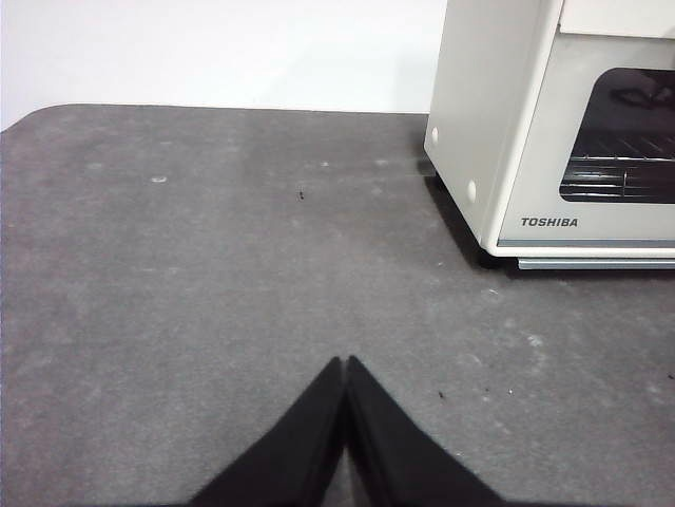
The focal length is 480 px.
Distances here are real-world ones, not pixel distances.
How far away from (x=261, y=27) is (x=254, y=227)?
14.19 inches

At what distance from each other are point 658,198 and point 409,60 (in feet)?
1.440

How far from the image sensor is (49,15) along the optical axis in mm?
608

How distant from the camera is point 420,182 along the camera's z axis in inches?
20.22

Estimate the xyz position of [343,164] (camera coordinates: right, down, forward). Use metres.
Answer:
(-0.002, -0.102, 0.544)

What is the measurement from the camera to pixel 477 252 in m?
0.399

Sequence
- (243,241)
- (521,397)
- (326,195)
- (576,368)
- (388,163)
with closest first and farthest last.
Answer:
(521,397)
(576,368)
(243,241)
(326,195)
(388,163)

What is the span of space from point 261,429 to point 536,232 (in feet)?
0.752

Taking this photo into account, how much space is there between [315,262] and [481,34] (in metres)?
0.208

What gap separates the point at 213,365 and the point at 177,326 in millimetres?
43

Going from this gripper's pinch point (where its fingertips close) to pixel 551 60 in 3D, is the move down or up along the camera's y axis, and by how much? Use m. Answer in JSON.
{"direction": "up", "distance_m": 0.139}

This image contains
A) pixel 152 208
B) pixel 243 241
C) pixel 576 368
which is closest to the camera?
pixel 576 368

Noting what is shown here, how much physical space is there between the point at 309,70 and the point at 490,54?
1.288 feet

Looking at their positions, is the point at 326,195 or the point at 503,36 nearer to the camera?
the point at 503,36

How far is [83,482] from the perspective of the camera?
217 mm

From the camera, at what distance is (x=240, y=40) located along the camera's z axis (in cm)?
64.8

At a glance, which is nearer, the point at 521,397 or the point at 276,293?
the point at 521,397

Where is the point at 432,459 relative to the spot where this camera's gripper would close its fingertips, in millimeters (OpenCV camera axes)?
(12, 2, -50)

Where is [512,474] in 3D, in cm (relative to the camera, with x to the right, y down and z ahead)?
(8.1, 10.7, 23.3)

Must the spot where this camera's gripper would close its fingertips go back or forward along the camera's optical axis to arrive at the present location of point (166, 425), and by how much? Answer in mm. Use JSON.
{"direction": "forward", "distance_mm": 122}

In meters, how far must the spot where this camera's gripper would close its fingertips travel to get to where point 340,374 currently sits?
0.015

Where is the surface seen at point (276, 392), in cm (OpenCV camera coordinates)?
(-3.8, 7.7, 26.6)

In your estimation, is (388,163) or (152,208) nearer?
(152,208)

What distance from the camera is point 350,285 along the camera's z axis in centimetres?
35.3

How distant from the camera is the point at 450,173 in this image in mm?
423

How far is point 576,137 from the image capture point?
0.303m

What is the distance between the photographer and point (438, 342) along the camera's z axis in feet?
1.006
